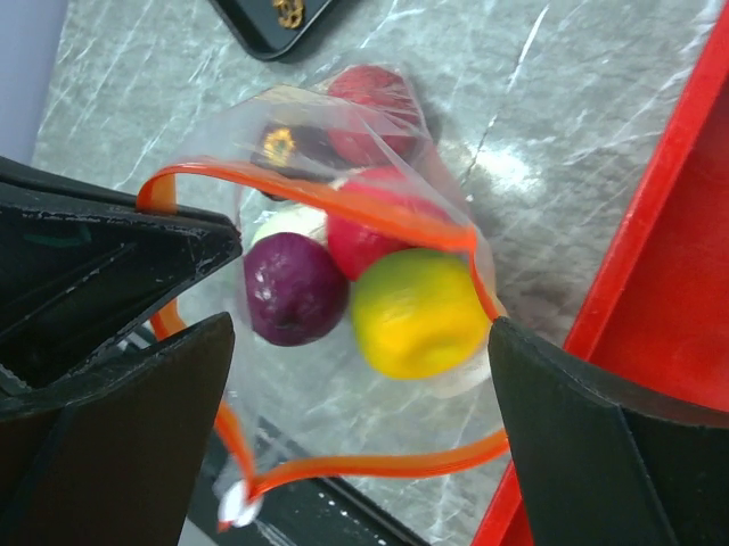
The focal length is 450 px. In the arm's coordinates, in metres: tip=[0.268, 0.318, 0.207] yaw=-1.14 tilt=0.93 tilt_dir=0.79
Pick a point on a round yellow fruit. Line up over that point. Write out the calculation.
Round yellow fruit: at (422, 323)
Where the gripper would land: (422, 308)
Gap right in the image ≈ -0.001 m
Gap up in the image ≈ -0.007 m
Image right, in the arm's axes = (cos(yaw), sin(yaw)) = (cos(-1.14), sin(-1.14)) = (0.418, -0.909)
Image up, in the arm's axes = (-sin(yaw), cos(yaw)) = (0.909, 0.418)
Move = gap right * image right + gap up * image up = -0.001 * (0.418, -0.909) + (-0.007) * (0.909, 0.418) = (-0.007, -0.002) m
Goal = tip + move = (0.268, 0.318) + (-0.007, -0.002) = (0.261, 0.316) m
Distance to move = sqrt((-0.007)^2 + (-0.002)^2) = 0.007 m
Already lined up (within 0.02 m)? 0.007 < 0.02, so yes
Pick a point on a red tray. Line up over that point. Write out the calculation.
Red tray: at (652, 323)
Where the gripper would land: (422, 308)
Gap right in the image ≈ 0.106 m
Gap up in the image ≈ -0.017 m
Image right, in the arm's axes = (cos(yaw), sin(yaw)) = (cos(-1.14), sin(-1.14)) = (0.418, -0.909)
Image up, in the arm's axes = (-sin(yaw), cos(yaw)) = (0.909, 0.418)
Move = gap right * image right + gap up * image up = 0.106 * (0.418, -0.909) + (-0.017) * (0.909, 0.418) = (0.029, -0.103) m
Goal = tip + move = (0.268, 0.318) + (0.029, -0.103) = (0.297, 0.215) m
Distance to move = sqrt(0.029^2 + (-0.103)^2) = 0.107 m
Already lined up (within 0.02 m)? 0.107 >= 0.02, so no
